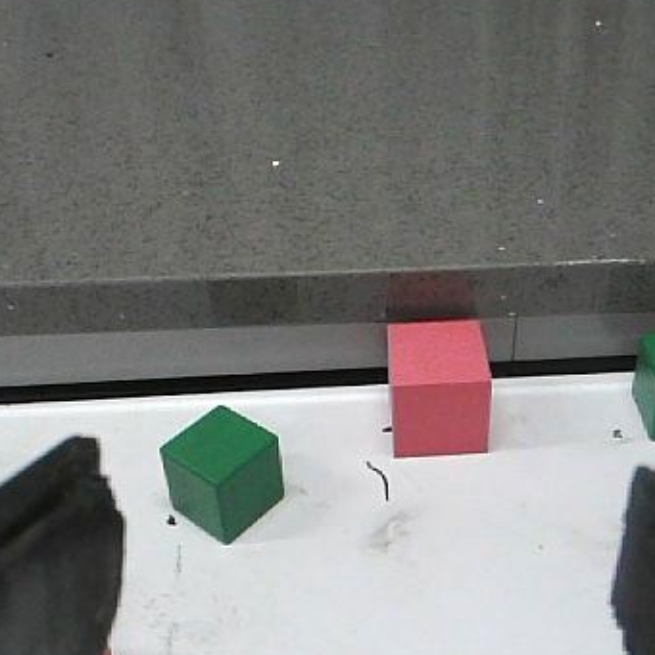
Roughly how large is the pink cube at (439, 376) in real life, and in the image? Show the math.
Actual span ≈ 8.2 cm
Edge pixels: (437, 321), (444, 453)
Span in the image = √((444 - 437)² + (453 - 321)²) = 132 px
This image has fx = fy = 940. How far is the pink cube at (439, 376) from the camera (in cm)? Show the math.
Depth = focal length × actual span / span in the image = 940 × 8.2 / 132 = 58.4 cm
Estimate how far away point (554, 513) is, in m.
0.544
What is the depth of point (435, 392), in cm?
55.1
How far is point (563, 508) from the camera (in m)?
0.548
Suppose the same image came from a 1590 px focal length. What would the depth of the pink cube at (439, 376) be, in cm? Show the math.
Depth = focal length × actual span / span in the image = 1590 × 8.2 / 132 = 98.8 cm
